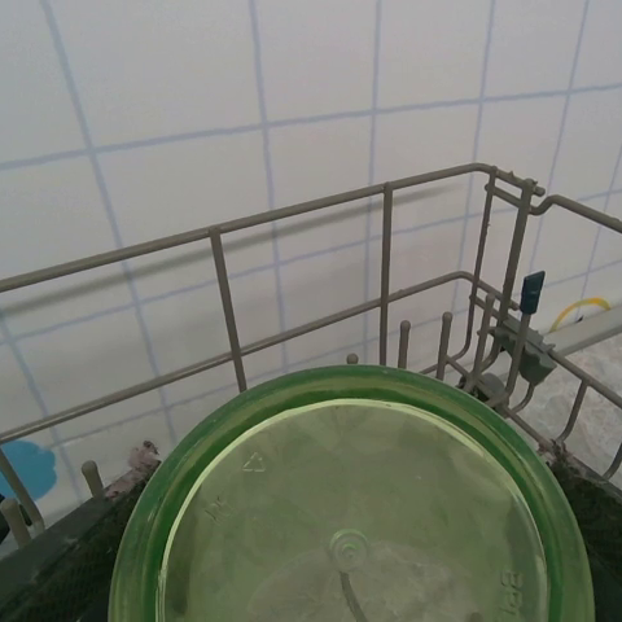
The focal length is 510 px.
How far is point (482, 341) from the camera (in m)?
0.30
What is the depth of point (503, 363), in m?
0.31
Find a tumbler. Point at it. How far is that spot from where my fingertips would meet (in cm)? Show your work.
Where the fingertips would meet: pixel (355, 488), depth ≈ 9.6 cm
Tumbler: pixel (350, 518), depth ≈ 8.7 cm
Ahead = object depth - fingertip depth = 8.7 - 9.6 = -0.9 cm
Right of the fingertips ≈ -0.1 cm
Down from the fingertips ≈ 0.3 cm
Distance = √(ahead² + right² + down²) = √((-0.9)² + (-0.1)² + 0.3²) = 1.0 cm
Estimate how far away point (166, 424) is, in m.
0.31
